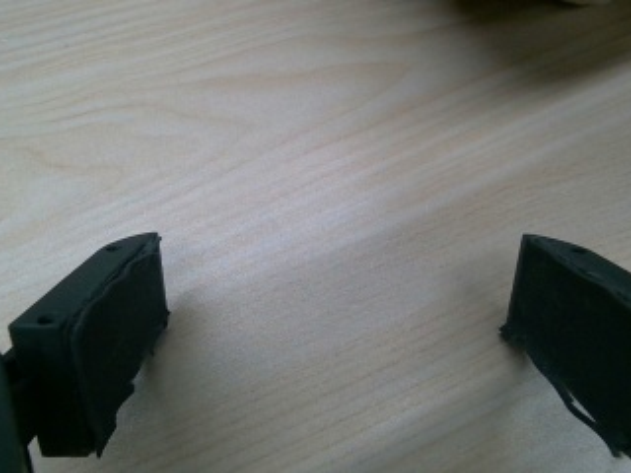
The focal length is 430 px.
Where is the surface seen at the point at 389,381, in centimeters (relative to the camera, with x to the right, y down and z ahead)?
(1.7, 3.3, 9.9)

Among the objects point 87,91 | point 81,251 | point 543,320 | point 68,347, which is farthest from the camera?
point 87,91

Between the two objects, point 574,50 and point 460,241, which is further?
point 574,50

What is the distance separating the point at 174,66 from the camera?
0.464 ft

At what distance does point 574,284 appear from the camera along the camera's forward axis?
0.072 metres

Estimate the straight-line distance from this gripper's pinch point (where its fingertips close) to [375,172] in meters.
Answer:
0.030

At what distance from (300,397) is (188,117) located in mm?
89

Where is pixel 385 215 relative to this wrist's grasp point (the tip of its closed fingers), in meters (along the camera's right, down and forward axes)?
(0.014, -0.013, 0.004)

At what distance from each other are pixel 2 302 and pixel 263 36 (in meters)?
0.115

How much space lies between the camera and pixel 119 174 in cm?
12.1

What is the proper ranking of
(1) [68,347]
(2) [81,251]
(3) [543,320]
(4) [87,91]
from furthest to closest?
(4) [87,91] > (2) [81,251] > (3) [543,320] > (1) [68,347]

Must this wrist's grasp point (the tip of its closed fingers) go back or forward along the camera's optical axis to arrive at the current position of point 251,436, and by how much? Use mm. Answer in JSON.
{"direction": "back", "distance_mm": 21}

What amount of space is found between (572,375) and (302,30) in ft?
0.436

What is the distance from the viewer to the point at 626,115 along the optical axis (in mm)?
137

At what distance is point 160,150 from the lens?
0.412 ft

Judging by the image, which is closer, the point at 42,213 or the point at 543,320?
the point at 543,320

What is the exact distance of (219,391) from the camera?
0.096 metres

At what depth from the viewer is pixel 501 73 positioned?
0.472 feet

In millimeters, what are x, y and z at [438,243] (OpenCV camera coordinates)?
(33, 2, 115)

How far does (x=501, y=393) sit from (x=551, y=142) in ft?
0.254

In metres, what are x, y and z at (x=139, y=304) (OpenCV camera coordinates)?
(-0.033, 0.013, 0.079)

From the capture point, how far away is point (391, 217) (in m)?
0.118

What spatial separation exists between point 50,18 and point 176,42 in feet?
0.163

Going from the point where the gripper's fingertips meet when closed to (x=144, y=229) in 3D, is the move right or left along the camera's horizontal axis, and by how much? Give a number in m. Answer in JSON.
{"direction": "left", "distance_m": 0.051}

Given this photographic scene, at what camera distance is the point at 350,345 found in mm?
102

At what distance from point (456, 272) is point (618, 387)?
50mm

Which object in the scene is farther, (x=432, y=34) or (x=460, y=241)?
(x=432, y=34)
